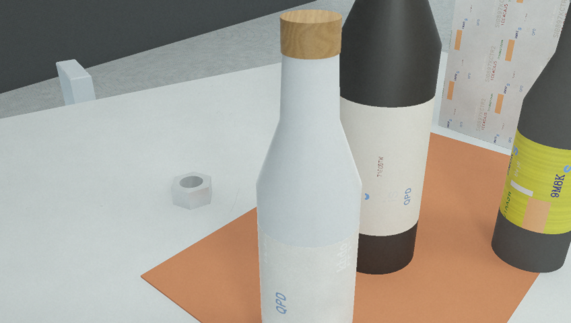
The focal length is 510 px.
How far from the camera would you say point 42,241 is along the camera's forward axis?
0.473 meters

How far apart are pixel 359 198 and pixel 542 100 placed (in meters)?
0.186

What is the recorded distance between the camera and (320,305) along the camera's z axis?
0.294 metres

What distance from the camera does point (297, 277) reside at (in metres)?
0.284

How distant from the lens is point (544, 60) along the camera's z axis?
565 millimetres

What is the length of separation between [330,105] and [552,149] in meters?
0.213

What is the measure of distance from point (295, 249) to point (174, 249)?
21.7 cm

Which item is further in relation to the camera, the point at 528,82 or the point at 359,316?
the point at 528,82

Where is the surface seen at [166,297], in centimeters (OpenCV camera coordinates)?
(-9.5, 10.9, 40.7)

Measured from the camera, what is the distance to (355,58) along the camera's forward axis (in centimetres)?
34.9

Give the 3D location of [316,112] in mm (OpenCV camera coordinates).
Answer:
(15, -24, 252)

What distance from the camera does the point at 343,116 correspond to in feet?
1.238

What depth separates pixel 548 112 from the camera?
0.369 m

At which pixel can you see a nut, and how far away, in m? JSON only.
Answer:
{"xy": [191, 194], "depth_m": 0.511}

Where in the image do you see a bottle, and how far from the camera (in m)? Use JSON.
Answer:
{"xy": [308, 184], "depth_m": 0.260}

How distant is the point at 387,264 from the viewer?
421mm

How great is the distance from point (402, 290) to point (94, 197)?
33.2cm

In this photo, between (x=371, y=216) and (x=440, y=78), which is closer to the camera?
(x=371, y=216)

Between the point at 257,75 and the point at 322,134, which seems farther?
the point at 257,75
